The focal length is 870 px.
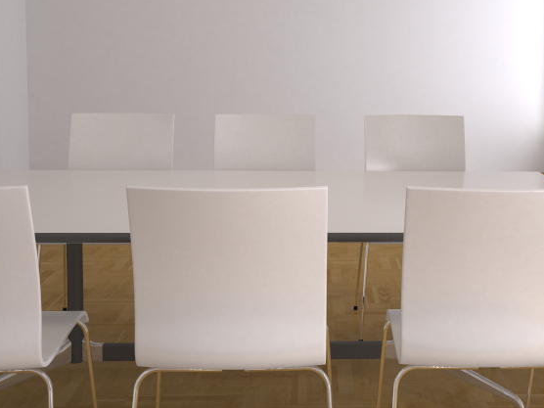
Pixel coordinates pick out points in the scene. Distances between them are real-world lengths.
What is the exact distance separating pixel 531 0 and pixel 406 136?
4783mm

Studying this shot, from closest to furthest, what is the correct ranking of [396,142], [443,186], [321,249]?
[321,249] → [443,186] → [396,142]

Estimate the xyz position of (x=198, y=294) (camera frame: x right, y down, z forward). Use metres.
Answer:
(-0.18, 0.22, 2.18)

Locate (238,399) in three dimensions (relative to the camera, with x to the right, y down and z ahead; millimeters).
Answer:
(-114, 689, 3192)

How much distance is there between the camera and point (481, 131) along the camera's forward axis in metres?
8.38

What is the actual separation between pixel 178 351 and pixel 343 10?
6.49 m

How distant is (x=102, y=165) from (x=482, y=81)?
516 centimetres

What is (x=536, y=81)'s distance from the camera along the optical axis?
827 centimetres

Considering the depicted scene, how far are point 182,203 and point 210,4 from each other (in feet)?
21.4

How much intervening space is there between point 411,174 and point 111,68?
5440mm

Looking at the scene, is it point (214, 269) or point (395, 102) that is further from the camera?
point (395, 102)

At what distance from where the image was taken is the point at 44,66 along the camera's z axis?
27.8ft

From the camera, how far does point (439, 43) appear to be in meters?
8.24

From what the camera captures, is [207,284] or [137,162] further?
[137,162]

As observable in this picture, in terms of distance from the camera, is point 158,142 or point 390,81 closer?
point 158,142

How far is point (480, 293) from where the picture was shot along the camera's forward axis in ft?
7.03

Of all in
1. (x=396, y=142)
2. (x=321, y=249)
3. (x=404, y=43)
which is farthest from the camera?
(x=404, y=43)

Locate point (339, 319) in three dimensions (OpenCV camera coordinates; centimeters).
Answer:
(31, 53, 405)

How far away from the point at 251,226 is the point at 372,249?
11.0 feet

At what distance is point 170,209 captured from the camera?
2.08m

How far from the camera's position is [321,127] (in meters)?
8.45

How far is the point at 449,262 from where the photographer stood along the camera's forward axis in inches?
83.6

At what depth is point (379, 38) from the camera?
27.1ft
